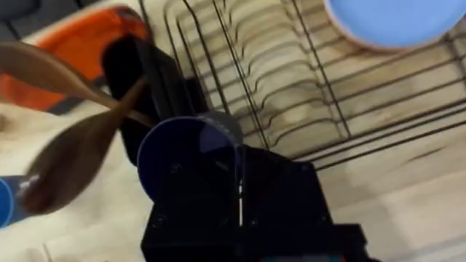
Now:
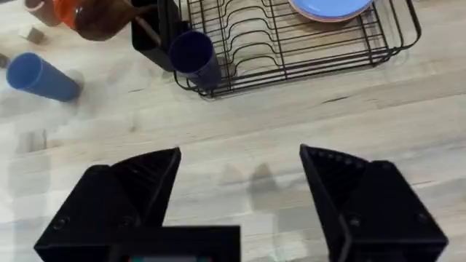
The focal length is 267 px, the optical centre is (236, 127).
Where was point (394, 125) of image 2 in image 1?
out of view
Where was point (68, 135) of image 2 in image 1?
[76, 249]
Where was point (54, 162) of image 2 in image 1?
out of view
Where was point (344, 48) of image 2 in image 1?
[427, 76]
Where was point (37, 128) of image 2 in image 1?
[34, 244]
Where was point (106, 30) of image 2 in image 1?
[88, 181]
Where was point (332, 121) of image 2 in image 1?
[425, 188]
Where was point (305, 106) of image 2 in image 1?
[383, 171]
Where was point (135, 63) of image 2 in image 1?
hidden
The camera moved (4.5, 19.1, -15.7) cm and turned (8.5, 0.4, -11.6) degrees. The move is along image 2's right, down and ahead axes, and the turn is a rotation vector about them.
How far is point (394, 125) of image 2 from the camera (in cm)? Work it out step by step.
Match in image 1: out of view, so can't triangulate
Depth by eye ≈ 47.6 cm
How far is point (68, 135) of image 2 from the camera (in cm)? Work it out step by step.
Match in image 1: (76, 249)
Lens distortion: small
With the camera's turn undone = (76, 249) rotated by (-8.5, -0.4, 11.6) degrees = (34, 262)
Shift in y = 262 - 135 = 127 px
Pixels from centre = 262 - 127 = 135 px
Depth = (focal length * move down - pixels from centre * move ahead) / shift = (267 * 19.1 - 135 * (-15.7)) / 127 = (5099.7 - (-2119.5)) / 127 = 7219.2 / 127 = 56.8 cm
